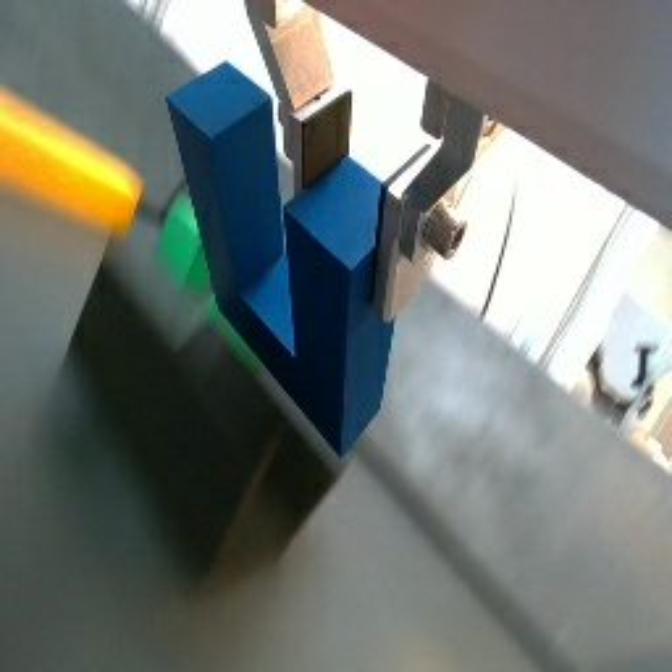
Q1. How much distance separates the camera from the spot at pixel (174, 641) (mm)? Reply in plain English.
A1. Its depth is about 131 mm.

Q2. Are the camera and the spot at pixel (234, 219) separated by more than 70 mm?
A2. yes

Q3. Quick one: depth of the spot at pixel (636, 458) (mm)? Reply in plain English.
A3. About 370 mm.

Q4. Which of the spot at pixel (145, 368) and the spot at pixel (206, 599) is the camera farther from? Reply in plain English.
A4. The spot at pixel (145, 368), by depth.

